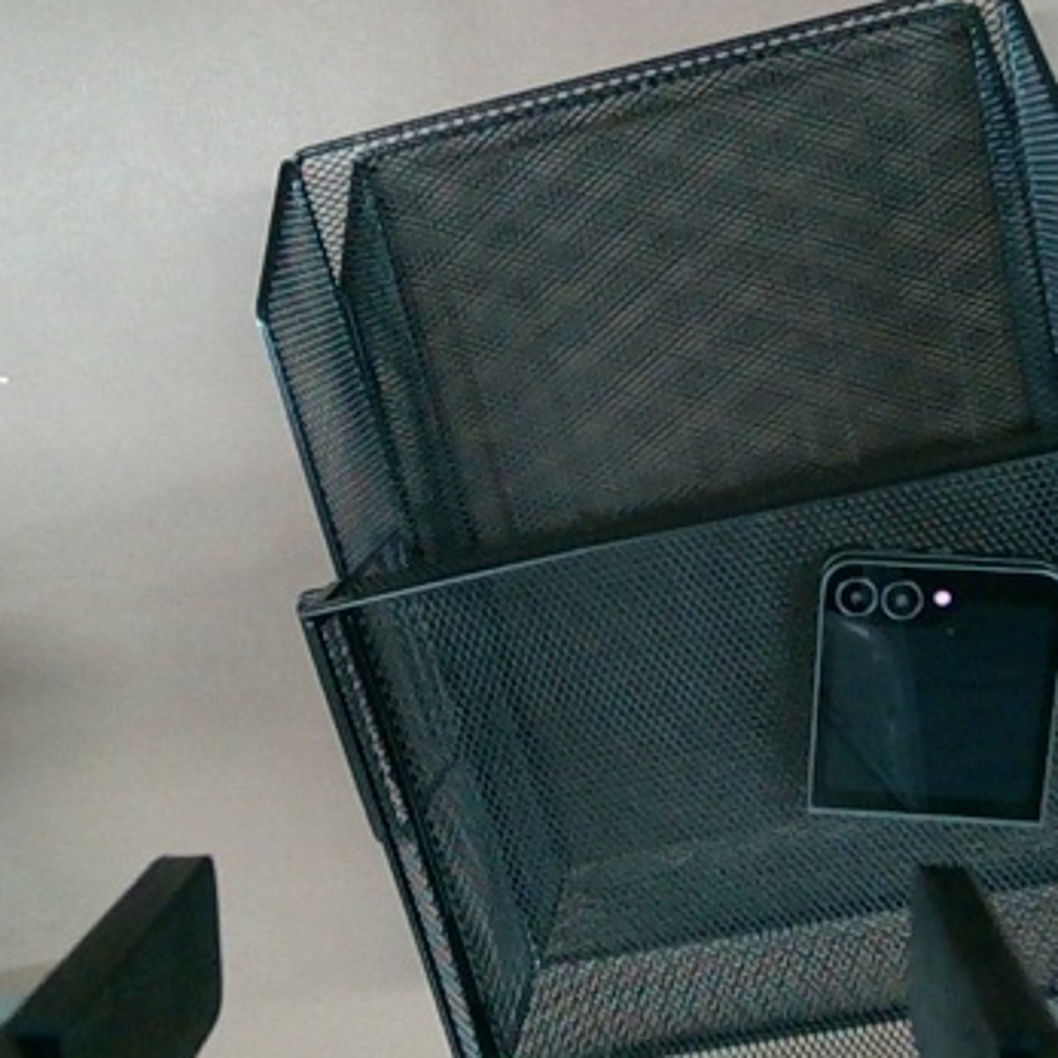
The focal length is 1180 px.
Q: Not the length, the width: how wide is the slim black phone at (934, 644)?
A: 0.070 m.
